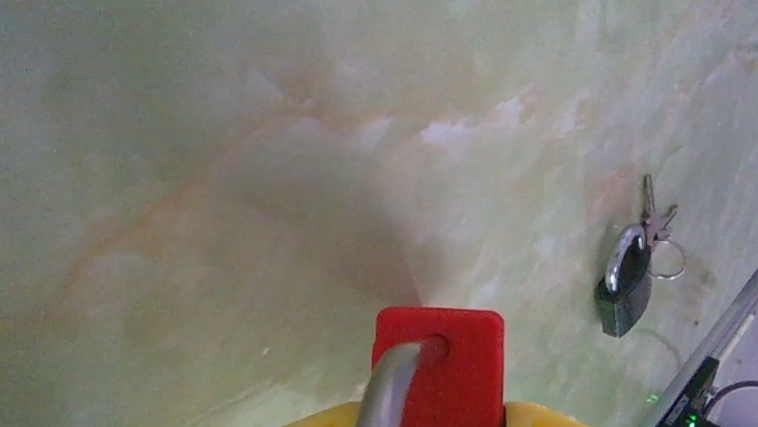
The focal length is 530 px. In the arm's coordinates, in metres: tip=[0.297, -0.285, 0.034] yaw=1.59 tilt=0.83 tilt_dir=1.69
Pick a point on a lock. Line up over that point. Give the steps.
Lock: at (441, 362)
Going straight down, the gripper lands at: (348, 339)
Error right in the picture ≈ -0.005 m, ignoring height (the point only appears right of the landing spot because of the viewpoint)
Error up in the picture ≈ 0.013 m, ignoring height (the point only appears below the landing spot because of the viewpoint)
Picture right, in the arm's axes = (cos(yaw), sin(yaw)) = (cos(1.59), sin(1.59)) = (-0.019, 1.000)
Picture up, in the arm's axes = (-sin(yaw), cos(yaw)) = (-1.000, -0.019)
Move = error right × picture right + error up × picture up = -0.005 × (-0.019, 1.000) + 0.013 × (-1.000, -0.019) = (-0.013, -0.005) m
New position = tip + move = (0.297, -0.285) + (-0.013, -0.005) = (0.284, -0.290) m
Length of the move = √((-0.013)² + (-0.005)²) = 0.014 m
Lined up before the move (within 0.02 m)? 0.014 < 0.02, so yes
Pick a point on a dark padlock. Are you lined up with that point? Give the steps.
Dark padlock: at (626, 289)
Going straight down, the gripper lands at: (348, 339)
Error right in the picture ≈ 0.129 m
Error up in the picture ≈ -0.041 m, ignoring height (the point only appears above the landing spot because of the viewpoint)
Picture right, in the arm's axes = (cos(yaw), sin(yaw)) = (cos(1.59), sin(1.59)) = (-0.019, 1.000)
Picture up, in the arm's axes = (-sin(yaw), cos(yaw)) = (-1.000, -0.019)
Move = error right × picture right + error up × picture up = 0.129 × (-0.019, 1.000) + (-0.041) × (-1.000, -0.019) = (0.039, 0.130) m
New position = tip + move = (0.297, -0.285) + (0.039, 0.130) = (0.336, -0.155) m
Length of the move = √(0.039² + 0.130²) = 0.136 m
Lined up (within 0.02 m)? 0.136 ≥ 0.02, so no
